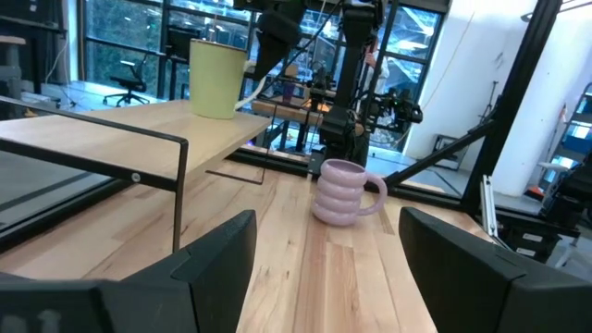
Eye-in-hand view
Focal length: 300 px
**When the lavender mug at (344, 177) is pulled away from the cream mug at (218, 64), which side of the lavender mug at (344, 177) goes last, right or left?**
left

**In a 180-degree rotated copy of this photo, is the gripper to the left of the cream mug at (218, 64)?**
yes

